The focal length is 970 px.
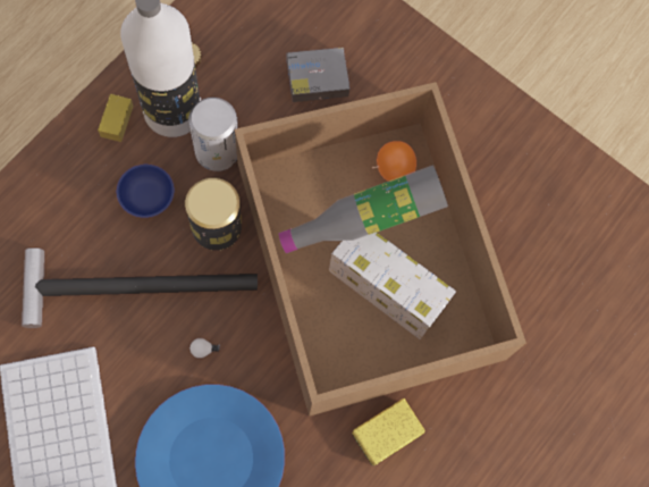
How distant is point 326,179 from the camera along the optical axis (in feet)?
4.85

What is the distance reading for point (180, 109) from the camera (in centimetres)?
141.0

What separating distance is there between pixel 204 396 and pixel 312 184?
14.11 inches

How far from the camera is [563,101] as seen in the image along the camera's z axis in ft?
7.94

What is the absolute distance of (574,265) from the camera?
1459mm

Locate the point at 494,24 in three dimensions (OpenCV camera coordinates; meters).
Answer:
(0.434, -0.559, 2.477)

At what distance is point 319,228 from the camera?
1322 mm

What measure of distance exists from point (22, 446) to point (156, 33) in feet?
1.91

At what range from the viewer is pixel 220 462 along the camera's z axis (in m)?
1.34

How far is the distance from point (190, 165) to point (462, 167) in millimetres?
413

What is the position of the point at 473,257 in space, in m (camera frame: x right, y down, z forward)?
(0.218, 0.020, 1.407)

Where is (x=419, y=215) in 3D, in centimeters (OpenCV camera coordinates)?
(12.9, -3.9, 131.3)

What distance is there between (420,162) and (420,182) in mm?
202

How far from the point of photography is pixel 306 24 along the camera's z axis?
1.56 metres

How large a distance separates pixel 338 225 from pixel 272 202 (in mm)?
184

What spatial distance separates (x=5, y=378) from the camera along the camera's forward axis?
1.35 meters

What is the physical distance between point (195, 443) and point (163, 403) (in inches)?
2.79

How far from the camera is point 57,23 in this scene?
2.41 m
